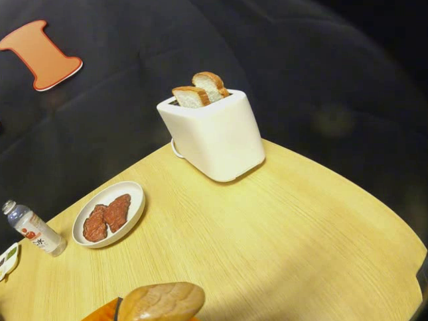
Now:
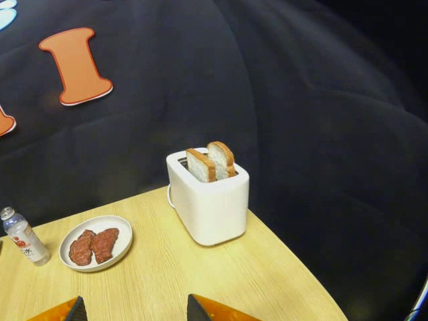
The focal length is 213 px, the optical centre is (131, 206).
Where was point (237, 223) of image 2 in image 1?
[254, 149]
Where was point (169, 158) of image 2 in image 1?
[159, 105]
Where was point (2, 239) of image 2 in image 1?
[20, 243]
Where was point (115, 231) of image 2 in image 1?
[125, 196]
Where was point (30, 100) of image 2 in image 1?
[6, 97]
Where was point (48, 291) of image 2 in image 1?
[69, 279]
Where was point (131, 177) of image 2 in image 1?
[130, 144]
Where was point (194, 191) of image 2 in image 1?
[192, 119]
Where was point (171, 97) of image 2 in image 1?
[142, 56]
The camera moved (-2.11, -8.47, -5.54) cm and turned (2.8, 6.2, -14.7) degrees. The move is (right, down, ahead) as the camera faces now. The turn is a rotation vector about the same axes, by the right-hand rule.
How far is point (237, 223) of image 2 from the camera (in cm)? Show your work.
Match in image 1: (254, 149)
Lens distortion: too large to triangulate
Estimated depth ~ 40.4 cm
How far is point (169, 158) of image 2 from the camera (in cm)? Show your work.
Match in image 1: (159, 105)
Lens distortion: too large to triangulate
Estimated depth ~ 53.6 cm
